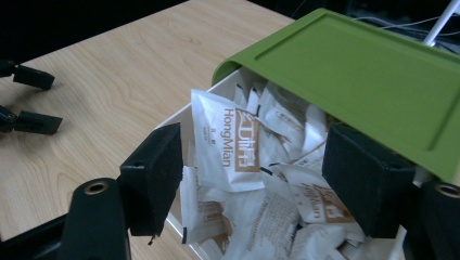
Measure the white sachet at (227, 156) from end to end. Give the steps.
True span ~ 6.1 cm
Endpoints: (224, 98), (230, 190)
Span in the image = sqrt((230 - 224)**2 + (190 - 98)**2) = 92 px
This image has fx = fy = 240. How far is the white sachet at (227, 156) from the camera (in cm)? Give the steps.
Distance = focal length * true span / span in the image = 240 * 6.1 / 92 = 15.9 cm
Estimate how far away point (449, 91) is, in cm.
15.2
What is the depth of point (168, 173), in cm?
8.4
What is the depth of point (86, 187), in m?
0.066
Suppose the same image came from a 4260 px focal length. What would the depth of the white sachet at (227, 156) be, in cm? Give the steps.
Distance = focal length * true span / span in the image = 4260 * 6.1 / 92 = 282.5 cm
